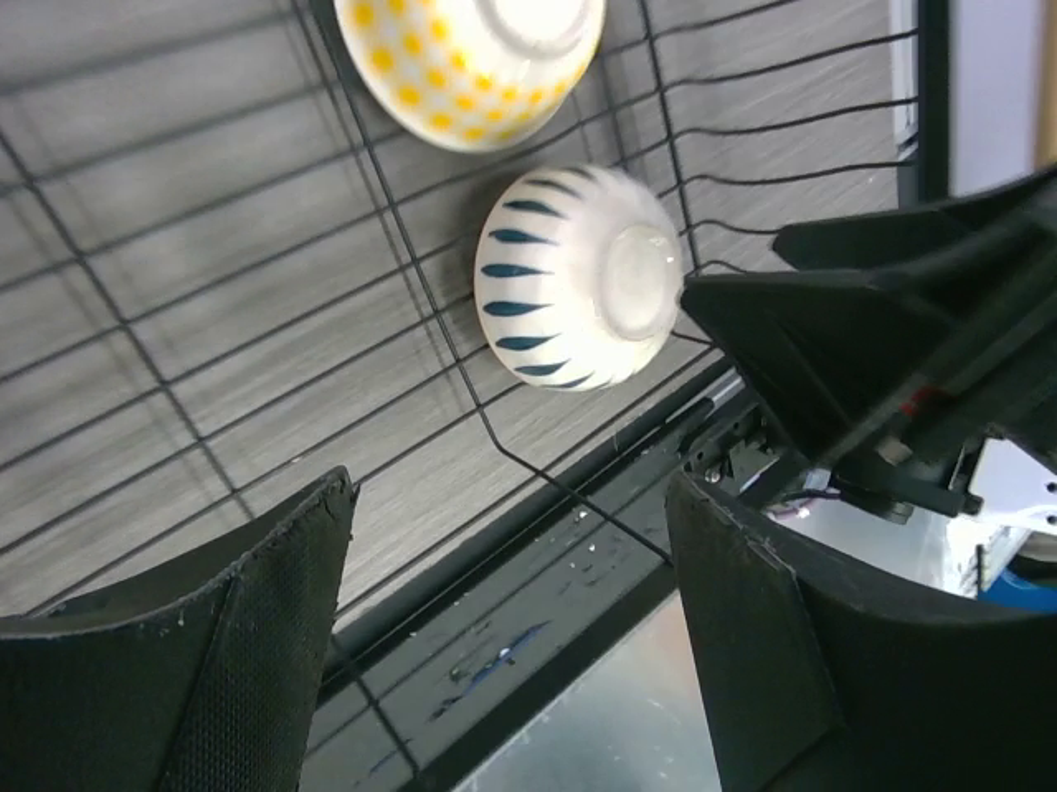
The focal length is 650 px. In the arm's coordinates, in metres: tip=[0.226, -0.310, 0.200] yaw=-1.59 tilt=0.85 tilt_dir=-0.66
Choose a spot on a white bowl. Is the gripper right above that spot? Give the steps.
White bowl: at (578, 271)
Spot straight below the gripper: (294, 364)
Gap right in the image: about 0.102 m
Gap up in the image: about 0.042 m
Image right, in the arm's axes = (cos(yaw), sin(yaw)) = (cos(-1.59), sin(-1.59)) = (-0.019, -1.000)
Image up, in the arm's axes = (-sin(yaw), cos(yaw)) = (1.000, -0.019)
Move = gap right * image right + gap up * image up = 0.102 * (-0.019, -1.000) + 0.042 * (1.000, -0.019) = (0.040, -0.103) m
Goal = tip + move = (0.226, -0.310) + (0.040, -0.103) = (0.266, -0.413) m
Length of the move = sqrt(0.040^2 + (-0.103)^2) = 0.110 m
Lined up (within 0.02 m)? 0.110 >= 0.02, so no
